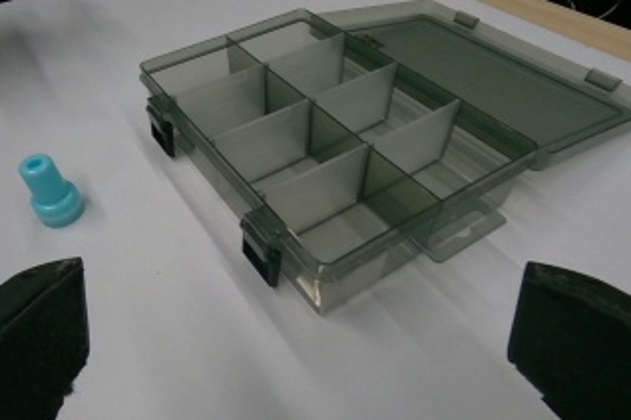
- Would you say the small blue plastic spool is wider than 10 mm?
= yes
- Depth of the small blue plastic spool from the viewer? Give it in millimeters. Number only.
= 238
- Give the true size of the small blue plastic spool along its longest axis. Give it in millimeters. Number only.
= 40
